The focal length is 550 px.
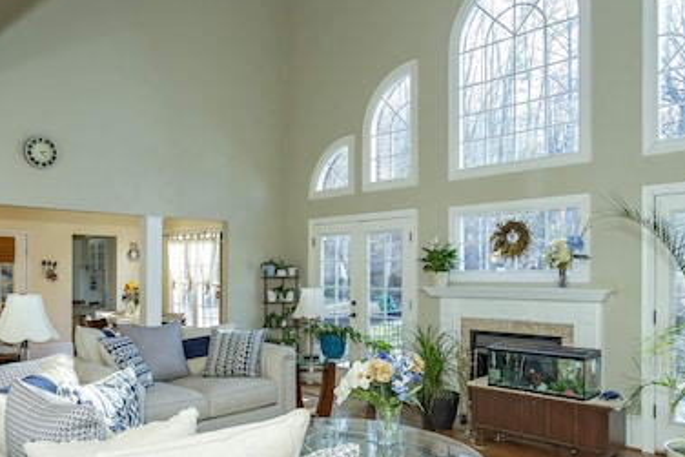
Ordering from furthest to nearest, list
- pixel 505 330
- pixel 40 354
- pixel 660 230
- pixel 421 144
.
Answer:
pixel 40 354 → pixel 421 144 → pixel 505 330 → pixel 660 230

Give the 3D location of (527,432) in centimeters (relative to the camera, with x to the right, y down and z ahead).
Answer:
(141, 156, 409)

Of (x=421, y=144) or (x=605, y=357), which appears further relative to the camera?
(x=421, y=144)

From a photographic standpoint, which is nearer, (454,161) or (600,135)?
(600,135)

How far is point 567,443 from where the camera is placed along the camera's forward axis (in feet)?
12.7

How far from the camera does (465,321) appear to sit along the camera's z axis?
527 cm

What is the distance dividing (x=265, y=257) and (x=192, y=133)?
1.75 meters

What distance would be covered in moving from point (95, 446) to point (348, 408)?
4186 millimetres

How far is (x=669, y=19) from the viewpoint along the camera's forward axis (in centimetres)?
447

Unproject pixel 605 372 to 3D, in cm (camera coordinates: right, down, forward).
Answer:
(215, 118, 443)

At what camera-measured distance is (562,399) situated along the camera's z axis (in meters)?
3.95

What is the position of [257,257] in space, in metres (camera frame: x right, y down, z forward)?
(-1.08, 0.39, 6.96)

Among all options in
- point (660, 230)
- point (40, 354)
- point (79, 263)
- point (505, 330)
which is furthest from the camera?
point (79, 263)

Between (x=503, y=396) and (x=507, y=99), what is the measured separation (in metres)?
2.76

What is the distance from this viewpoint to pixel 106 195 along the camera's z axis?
18.5 feet

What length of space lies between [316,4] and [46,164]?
386 centimetres

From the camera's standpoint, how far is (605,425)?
370cm

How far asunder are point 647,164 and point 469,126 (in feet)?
5.67

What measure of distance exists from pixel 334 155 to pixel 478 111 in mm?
1958

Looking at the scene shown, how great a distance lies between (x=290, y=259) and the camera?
7.13 m

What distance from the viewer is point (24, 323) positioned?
347cm

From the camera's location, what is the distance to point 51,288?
29.8 feet

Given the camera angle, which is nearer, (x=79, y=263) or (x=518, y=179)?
(x=518, y=179)
